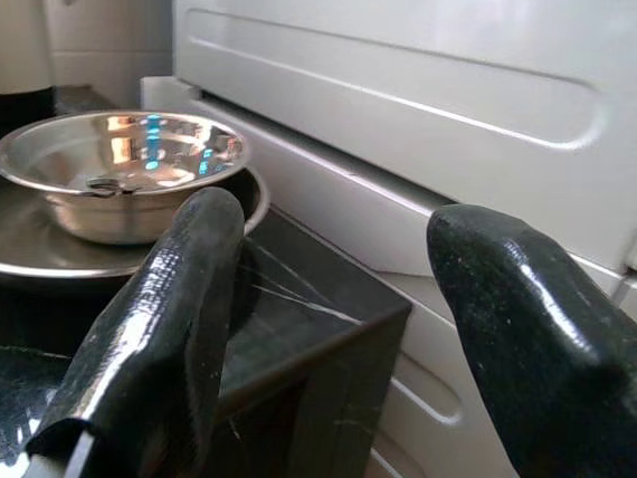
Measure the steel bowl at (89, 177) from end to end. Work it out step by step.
True size ≈ 11.3 cm
Endpoints: (5, 177), (228, 177)
Apparent size = 228 - 5 = 223 px
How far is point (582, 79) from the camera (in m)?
0.20
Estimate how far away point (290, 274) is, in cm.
28.3
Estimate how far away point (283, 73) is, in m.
0.38
